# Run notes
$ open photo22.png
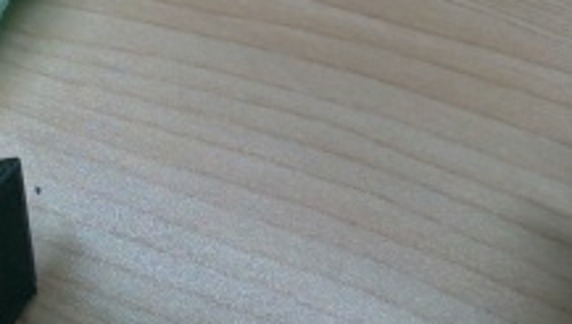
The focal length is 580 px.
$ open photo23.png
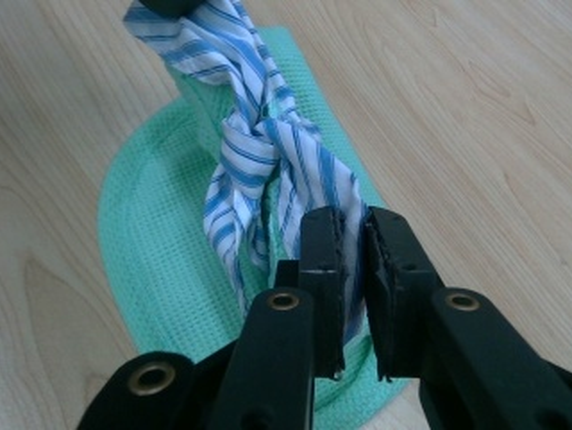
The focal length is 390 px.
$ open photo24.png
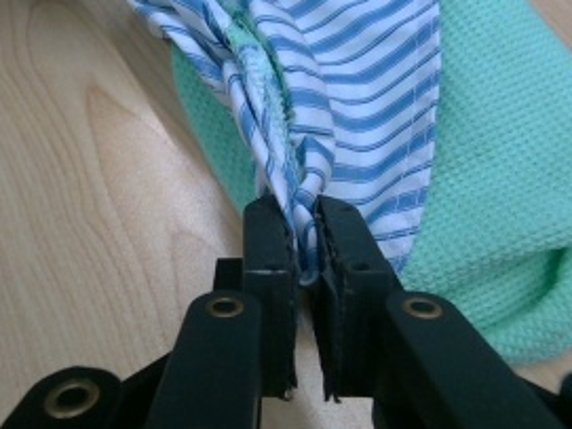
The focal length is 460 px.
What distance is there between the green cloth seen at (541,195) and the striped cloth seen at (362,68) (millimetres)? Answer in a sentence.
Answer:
Measured in 3D, the distance from the green cloth seen at (541,195) to the striped cloth seen at (362,68) is 63 mm.
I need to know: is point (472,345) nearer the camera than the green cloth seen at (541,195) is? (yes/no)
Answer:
Yes
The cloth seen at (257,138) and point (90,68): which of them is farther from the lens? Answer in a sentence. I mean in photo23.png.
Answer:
Comparing point (90,68) and the cloth seen at (257,138), the more distant object is point (90,68).
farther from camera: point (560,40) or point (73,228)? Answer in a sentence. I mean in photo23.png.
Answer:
Of point (560,40) and point (73,228), the one sitting further away is point (560,40).
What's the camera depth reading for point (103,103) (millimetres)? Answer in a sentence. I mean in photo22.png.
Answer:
The z-distance from the camera to point (103,103) is 109 mm.
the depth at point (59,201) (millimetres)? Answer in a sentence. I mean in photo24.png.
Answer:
Relative to the camera, point (59,201) sits at a depth of 127 mm.
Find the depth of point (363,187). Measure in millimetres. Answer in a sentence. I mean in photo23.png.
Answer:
Relative to the camera, point (363,187) sits at a depth of 202 mm.
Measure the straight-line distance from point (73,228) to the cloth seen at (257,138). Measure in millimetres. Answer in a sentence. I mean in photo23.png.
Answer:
Going straight from point (73,228) to the cloth seen at (257,138) covers 123 mm.
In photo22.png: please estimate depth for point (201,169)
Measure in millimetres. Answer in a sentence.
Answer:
Point (201,169) lies at roughly 104 mm from the camera.
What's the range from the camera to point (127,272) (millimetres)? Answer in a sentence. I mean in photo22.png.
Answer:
The camera's distance to point (127,272) comes out to 95 mm.
